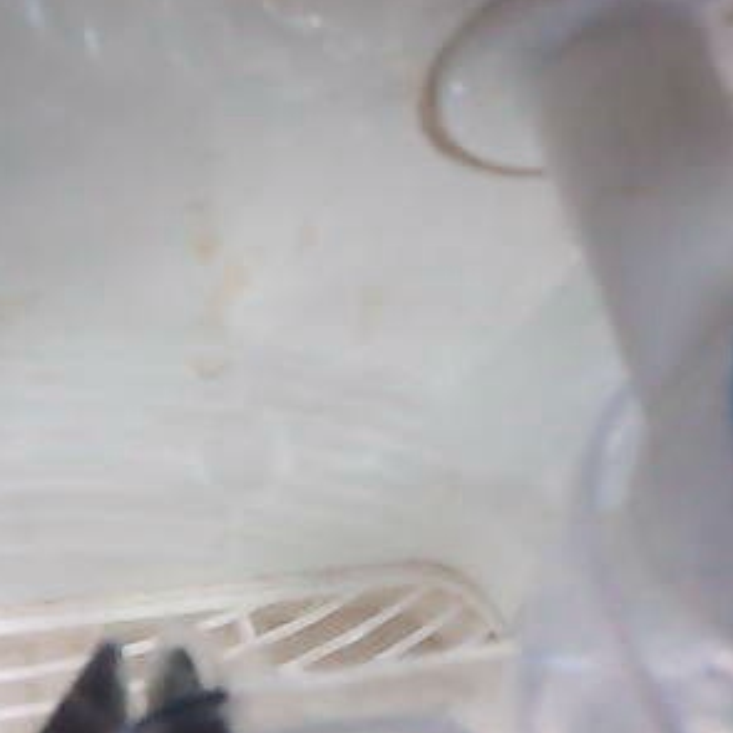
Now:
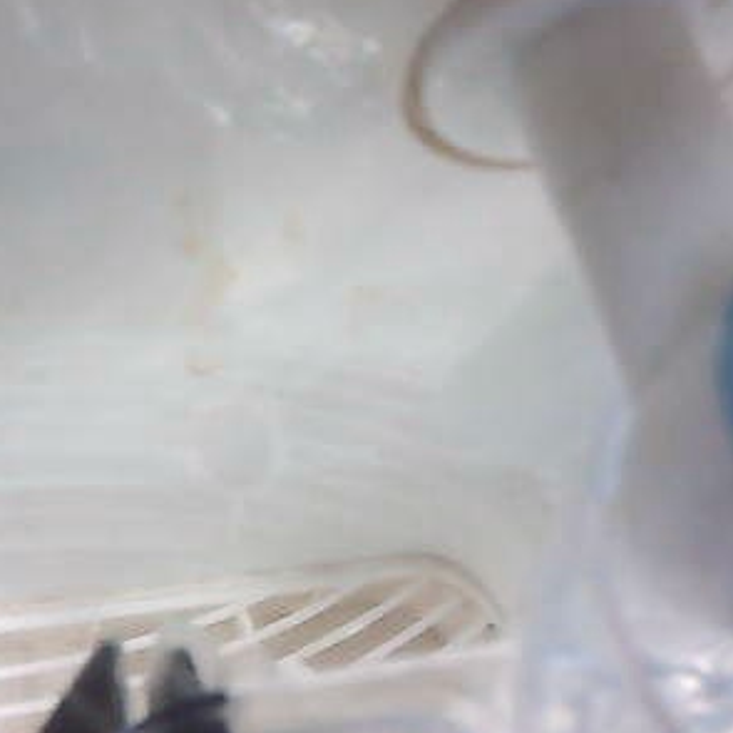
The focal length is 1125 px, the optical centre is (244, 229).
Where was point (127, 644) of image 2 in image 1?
[128, 649]
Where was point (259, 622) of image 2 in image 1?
[261, 627]
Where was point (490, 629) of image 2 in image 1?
[491, 638]
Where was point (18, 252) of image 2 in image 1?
[34, 256]
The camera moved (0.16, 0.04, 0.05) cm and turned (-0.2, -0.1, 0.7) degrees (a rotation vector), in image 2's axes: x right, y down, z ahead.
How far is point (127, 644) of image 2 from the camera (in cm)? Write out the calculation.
Same point in image 1: (128, 649)
Lens distortion: small
With the camera's turn undone = (128, 649) rotated by (0.2, 0.1, -0.7) degrees = (135, 646)
Disparity in x = 135 - 127 = 8 px, too small to triangulate
Depth ~ 23.1 cm
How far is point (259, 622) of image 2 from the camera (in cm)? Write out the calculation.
Same point in image 1: (261, 627)
Lens distortion: small
With the camera's turn undone = (261, 627) rotated by (0.2, 0.1, -0.7) degrees = (268, 622)
Disparity in x = 268 - 259 = 9 px, too small to triangulate
Depth ~ 23.8 cm
